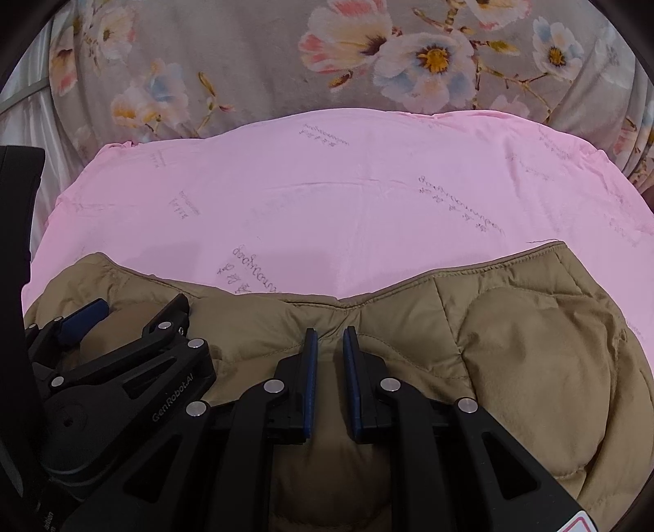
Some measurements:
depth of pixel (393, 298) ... 5.2 inches.
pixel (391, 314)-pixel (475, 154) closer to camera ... Pixel (391, 314).
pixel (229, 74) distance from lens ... 14.5 inches.
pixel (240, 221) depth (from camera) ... 10.4 inches.
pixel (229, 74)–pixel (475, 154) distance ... 19.3 inches.
